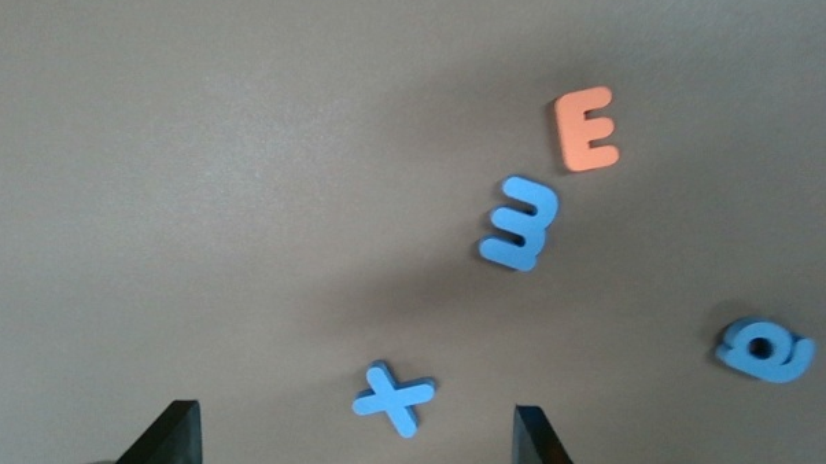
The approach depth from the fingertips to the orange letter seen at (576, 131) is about 6 centimetres.
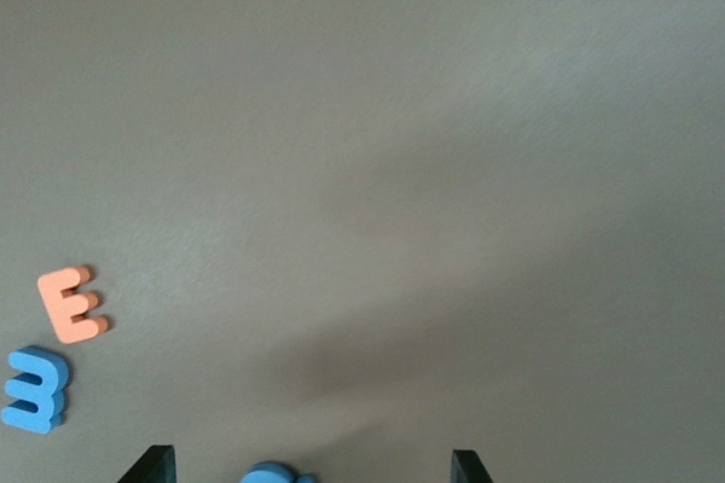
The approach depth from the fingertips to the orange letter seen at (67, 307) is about 4 centimetres.
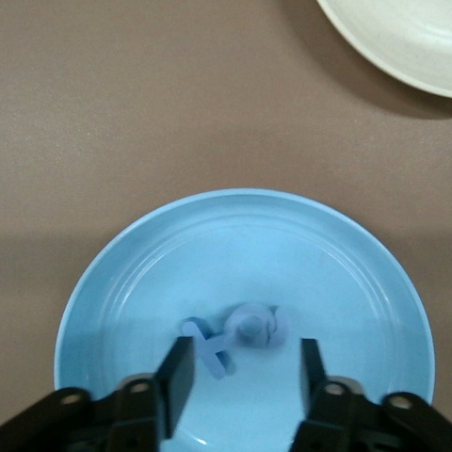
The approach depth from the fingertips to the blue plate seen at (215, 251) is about 4 centimetres.
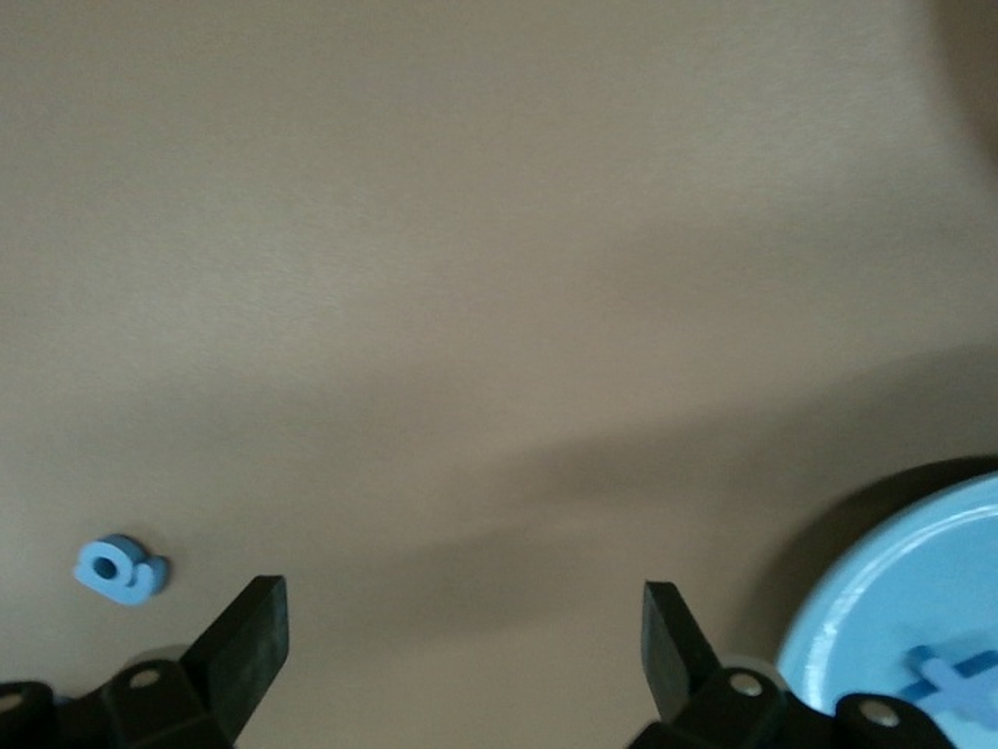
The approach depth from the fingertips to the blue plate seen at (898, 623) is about 5 centimetres.
